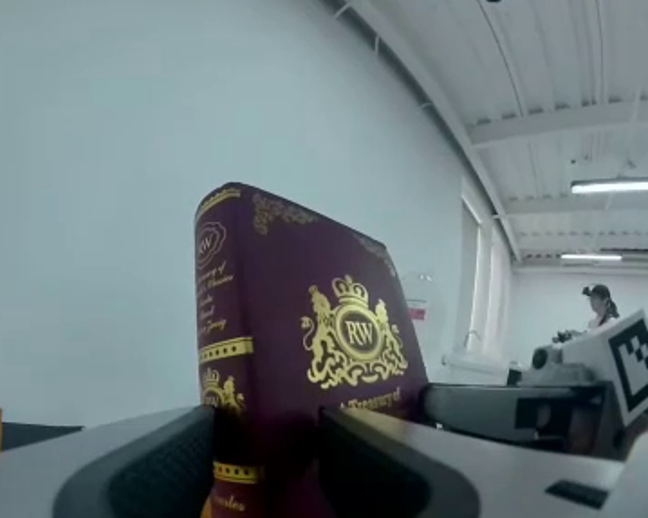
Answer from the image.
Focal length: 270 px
| distance to the surface at 421,165 minus distance to the surface at 170,204 (feet) | 4 |
| distance to the surface at 388,190 minus distance to the surface at 259,87 (feet) | 2 |
| distance to the surface at 421,157 minus distance to the surface at 352,76 (feet) | 2 |
